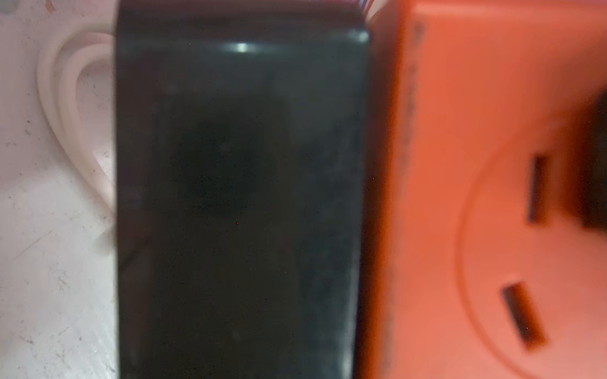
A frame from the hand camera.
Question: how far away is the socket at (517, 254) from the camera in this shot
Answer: 2.4 in.

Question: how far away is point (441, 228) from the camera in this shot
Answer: 2.3 in.

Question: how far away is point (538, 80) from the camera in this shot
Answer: 2.4 in.

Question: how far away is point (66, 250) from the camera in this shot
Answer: 5.5 in.

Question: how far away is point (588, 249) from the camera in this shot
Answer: 2.4 in.

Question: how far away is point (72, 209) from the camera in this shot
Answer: 5.7 in.

